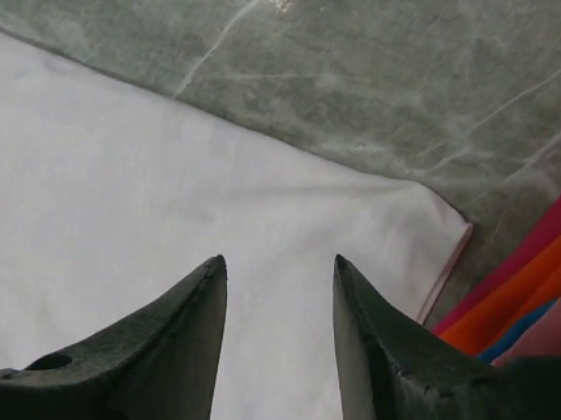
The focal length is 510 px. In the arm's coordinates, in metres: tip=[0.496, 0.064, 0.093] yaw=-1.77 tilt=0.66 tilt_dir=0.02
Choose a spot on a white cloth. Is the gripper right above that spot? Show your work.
White cloth: pixel (75, 189)
Where the gripper would land: (312, 213)
Gap right in the image ~ -0.109 m
Gap up in the image ~ 0.005 m
Image right, in the arm's axes = (cos(yaw), sin(yaw)) = (cos(-1.77), sin(-1.77)) = (-0.198, -0.980)
Image up, in the arm's axes = (-sin(yaw), cos(yaw)) = (0.980, -0.198)
Move = gap right * image right + gap up * image up = -0.109 * (-0.198, -0.980) + 0.005 * (0.980, -0.198) = (0.026, 0.106) m
Target = tip + move = (0.496, 0.064) + (0.026, 0.106) = (0.522, 0.170) m
Length of the move = sqrt(0.026**2 + 0.106**2) = 0.109 m
Lined up (within 0.02 m)? 0.109 >= 0.02, so no
